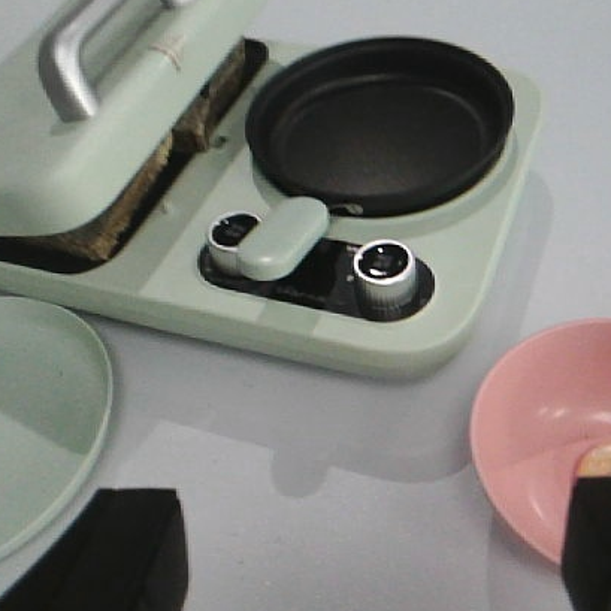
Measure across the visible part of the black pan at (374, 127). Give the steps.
Real size ~ 15.9 cm
Edge pixels: (247, 126), (510, 126)
Apparent size = 510 - 247 = 263 px
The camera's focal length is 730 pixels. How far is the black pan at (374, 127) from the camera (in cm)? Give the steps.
Depth = focal length * real size / apparent size = 730 * 15.9 / 263 = 44.1 cm
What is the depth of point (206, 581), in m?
0.357
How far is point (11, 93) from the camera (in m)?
0.438
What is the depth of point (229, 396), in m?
0.422
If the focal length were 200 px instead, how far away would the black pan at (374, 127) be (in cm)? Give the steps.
Depth = focal length * real size / apparent size = 200 * 15.9 / 263 = 12.1 cm
